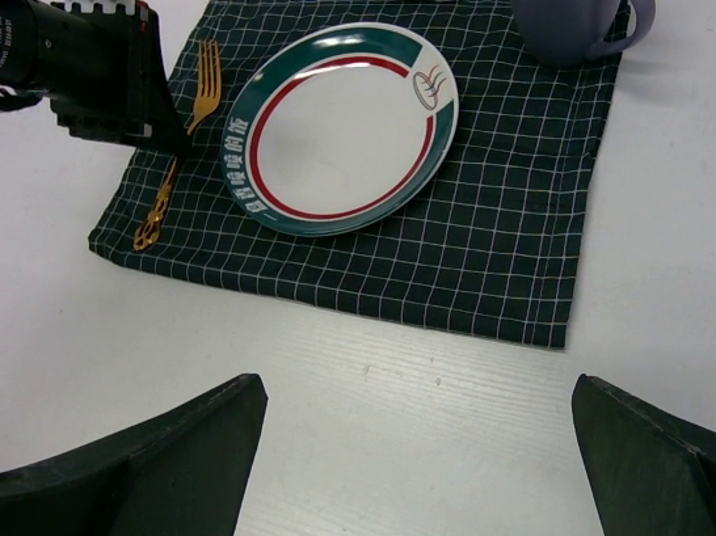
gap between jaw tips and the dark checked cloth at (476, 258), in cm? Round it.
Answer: Distance is 23 cm.
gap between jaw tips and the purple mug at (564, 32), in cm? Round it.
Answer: Distance is 32 cm.
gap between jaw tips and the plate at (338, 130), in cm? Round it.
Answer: Distance is 33 cm.
